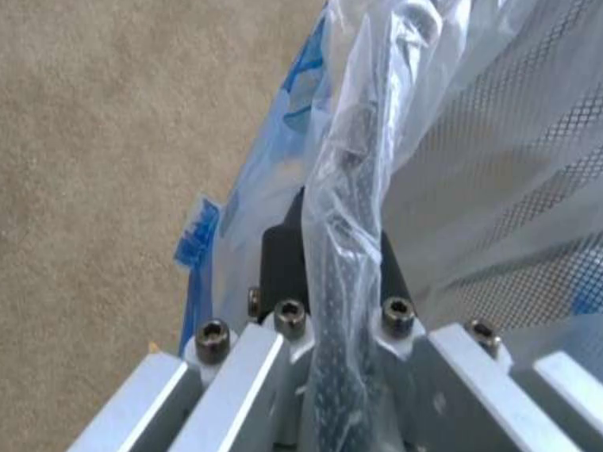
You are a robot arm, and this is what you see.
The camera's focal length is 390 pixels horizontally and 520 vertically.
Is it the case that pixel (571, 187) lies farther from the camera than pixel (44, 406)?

No.

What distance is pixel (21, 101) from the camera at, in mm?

Pixel (21, 101) sits about 443 millimeters away.

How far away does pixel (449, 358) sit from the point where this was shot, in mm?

Somewhere near 80 millimeters.

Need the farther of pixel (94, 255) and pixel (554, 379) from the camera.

That's pixel (94, 255).

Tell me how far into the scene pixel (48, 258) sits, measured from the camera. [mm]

Pixel (48, 258) sits about 416 millimeters away.

